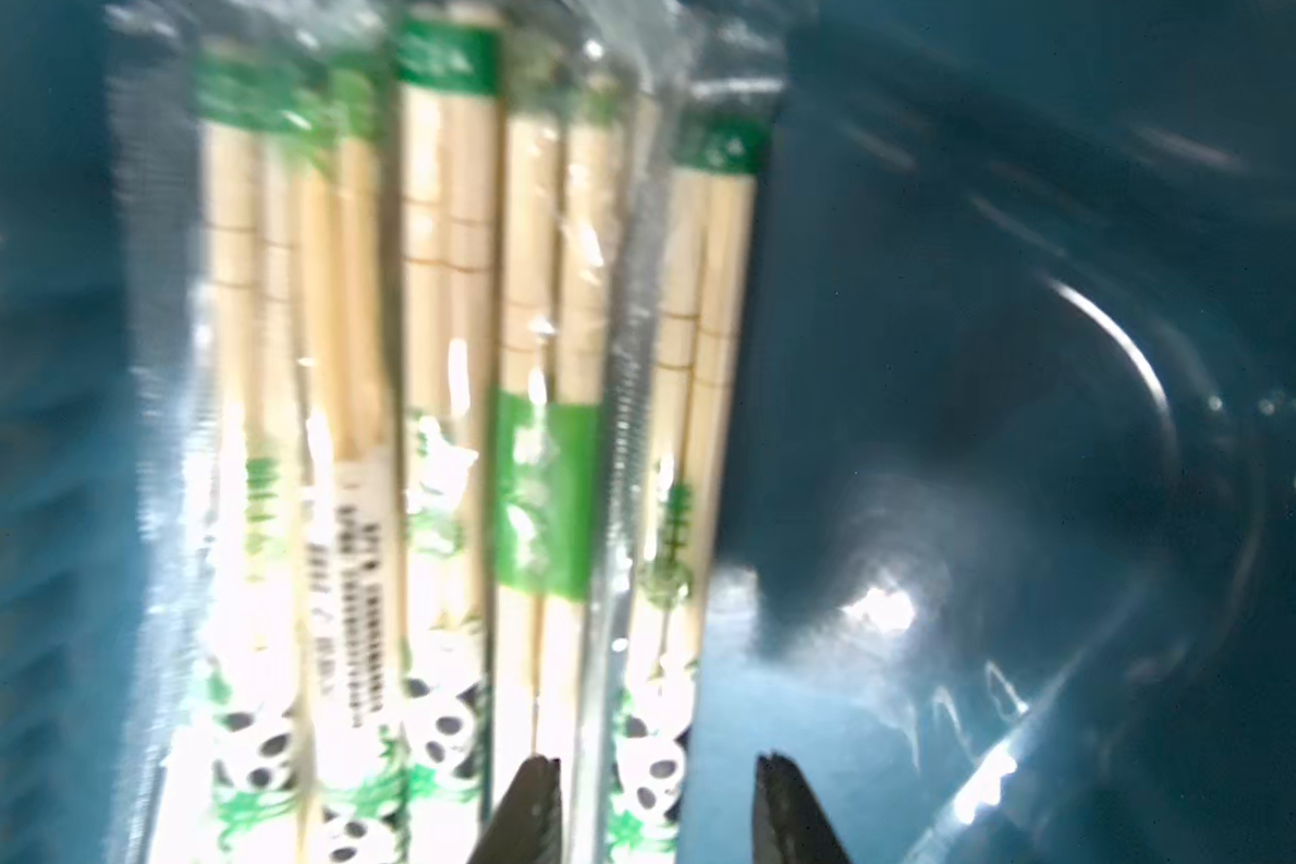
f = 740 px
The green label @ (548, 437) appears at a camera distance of 9.0 centimeters.
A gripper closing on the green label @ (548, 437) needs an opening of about 1.2 centimeters.
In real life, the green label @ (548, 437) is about 2.5 centimeters long.
